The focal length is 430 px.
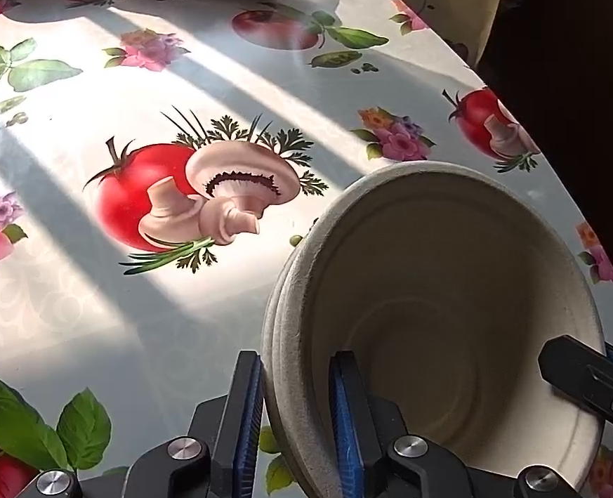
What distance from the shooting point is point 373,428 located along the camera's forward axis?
0.279 feet

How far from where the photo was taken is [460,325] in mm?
171

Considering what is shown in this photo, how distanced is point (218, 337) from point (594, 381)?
0.144 meters

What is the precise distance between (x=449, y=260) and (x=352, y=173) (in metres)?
0.093

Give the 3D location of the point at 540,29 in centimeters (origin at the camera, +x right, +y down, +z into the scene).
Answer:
(52.3, -48.8, 76.8)

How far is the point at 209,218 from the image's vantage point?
0.198 metres

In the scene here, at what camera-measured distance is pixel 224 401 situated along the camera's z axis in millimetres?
97

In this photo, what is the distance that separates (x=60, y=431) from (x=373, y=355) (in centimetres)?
12.3

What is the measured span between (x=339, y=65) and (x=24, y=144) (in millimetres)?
222

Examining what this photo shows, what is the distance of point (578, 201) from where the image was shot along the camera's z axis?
84.4 centimetres

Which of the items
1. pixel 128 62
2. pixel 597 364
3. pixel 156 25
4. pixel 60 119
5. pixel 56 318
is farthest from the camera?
pixel 156 25

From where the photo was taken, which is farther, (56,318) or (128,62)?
(128,62)

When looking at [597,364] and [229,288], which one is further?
[229,288]

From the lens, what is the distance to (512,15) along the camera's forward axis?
2.648 ft

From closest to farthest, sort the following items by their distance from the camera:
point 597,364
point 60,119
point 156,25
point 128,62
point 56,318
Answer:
point 597,364, point 56,318, point 60,119, point 128,62, point 156,25

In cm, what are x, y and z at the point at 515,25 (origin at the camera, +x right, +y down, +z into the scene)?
(48.1, -51.1, 81.1)

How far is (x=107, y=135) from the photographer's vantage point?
0.209 m

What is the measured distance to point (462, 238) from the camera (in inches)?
6.31

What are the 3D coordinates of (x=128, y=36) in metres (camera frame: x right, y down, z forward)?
(-0.126, -0.152, 0.262)

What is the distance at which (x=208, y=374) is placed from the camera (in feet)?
0.522

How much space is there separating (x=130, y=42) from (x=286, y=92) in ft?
0.386

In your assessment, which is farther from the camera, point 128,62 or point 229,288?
point 128,62

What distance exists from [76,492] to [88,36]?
297 mm
